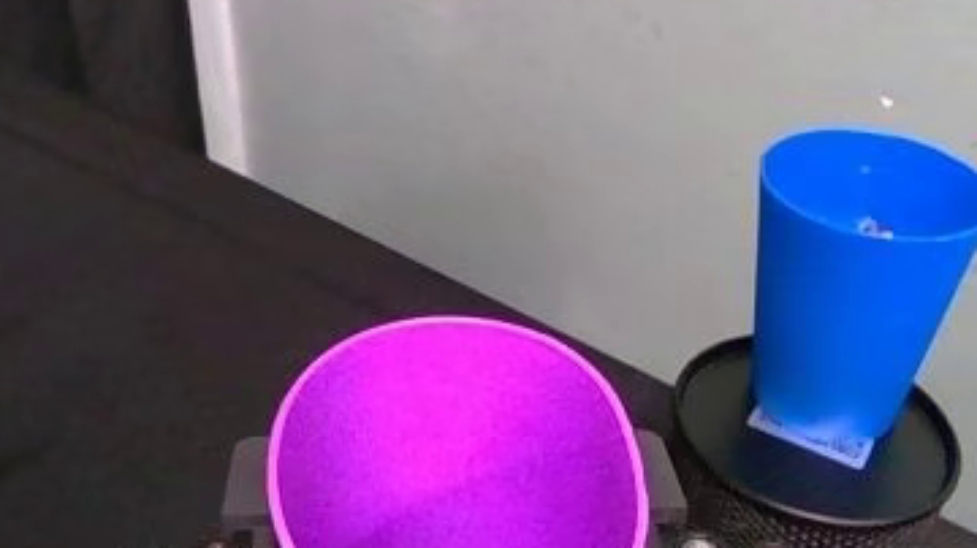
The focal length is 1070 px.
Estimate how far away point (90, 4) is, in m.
0.94
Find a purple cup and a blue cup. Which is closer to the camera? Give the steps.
Purple cup: at (460, 505), depth ≈ 17.4 cm
Blue cup: at (869, 283), depth ≈ 28.7 cm
Comparison: 17.4 < 28.7
Answer: purple cup
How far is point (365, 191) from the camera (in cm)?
104.5
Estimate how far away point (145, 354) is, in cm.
51.6
